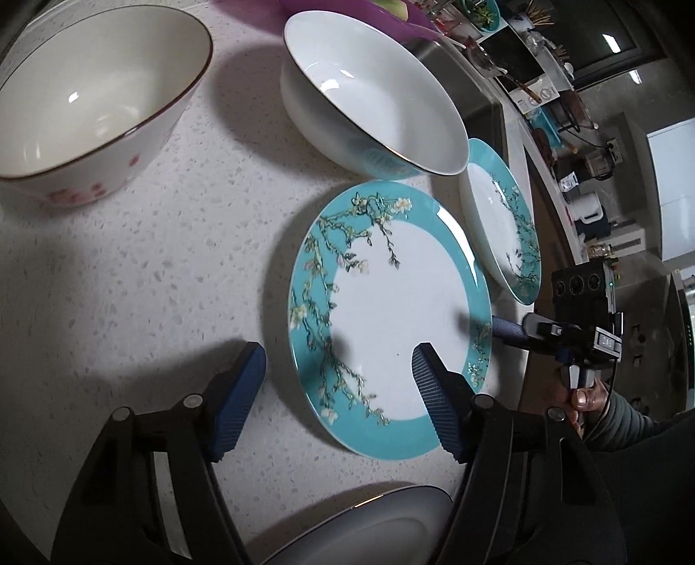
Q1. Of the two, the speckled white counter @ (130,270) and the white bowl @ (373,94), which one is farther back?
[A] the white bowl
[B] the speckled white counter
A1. A

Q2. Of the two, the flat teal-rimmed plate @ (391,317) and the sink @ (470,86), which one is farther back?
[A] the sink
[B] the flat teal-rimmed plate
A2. A

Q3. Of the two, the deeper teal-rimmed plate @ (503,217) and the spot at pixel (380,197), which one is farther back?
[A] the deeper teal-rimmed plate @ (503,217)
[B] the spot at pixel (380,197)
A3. A

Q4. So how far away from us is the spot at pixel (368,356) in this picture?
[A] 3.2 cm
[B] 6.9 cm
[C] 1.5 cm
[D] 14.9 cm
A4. D

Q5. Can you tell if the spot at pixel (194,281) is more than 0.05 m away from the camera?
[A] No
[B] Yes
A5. B

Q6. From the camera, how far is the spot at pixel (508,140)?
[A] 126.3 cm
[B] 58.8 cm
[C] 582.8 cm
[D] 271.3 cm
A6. B

